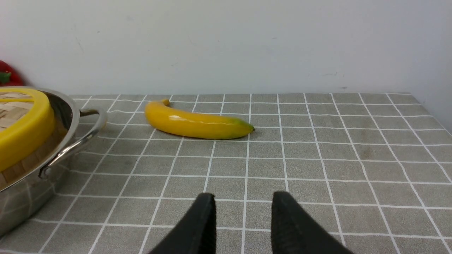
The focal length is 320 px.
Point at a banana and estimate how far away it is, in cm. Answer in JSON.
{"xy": [196, 124], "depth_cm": 45.2}
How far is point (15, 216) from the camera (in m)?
0.312
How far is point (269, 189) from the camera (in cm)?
37.4
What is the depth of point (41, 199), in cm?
33.8
